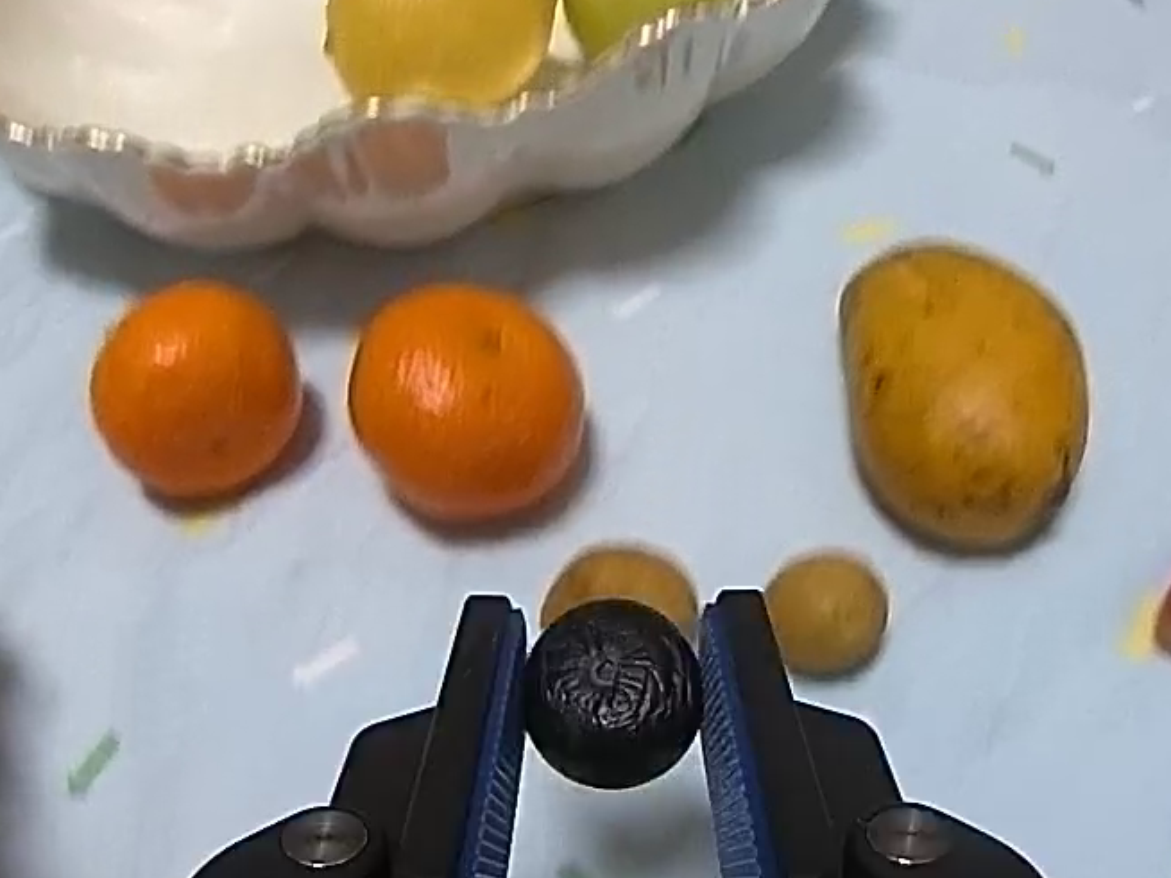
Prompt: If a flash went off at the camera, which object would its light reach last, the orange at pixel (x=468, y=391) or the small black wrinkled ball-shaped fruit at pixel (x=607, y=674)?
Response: the orange

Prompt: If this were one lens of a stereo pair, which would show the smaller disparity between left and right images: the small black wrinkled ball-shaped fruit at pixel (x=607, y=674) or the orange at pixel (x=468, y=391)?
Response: the orange

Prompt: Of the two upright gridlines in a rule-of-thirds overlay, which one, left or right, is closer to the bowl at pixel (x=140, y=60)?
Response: left

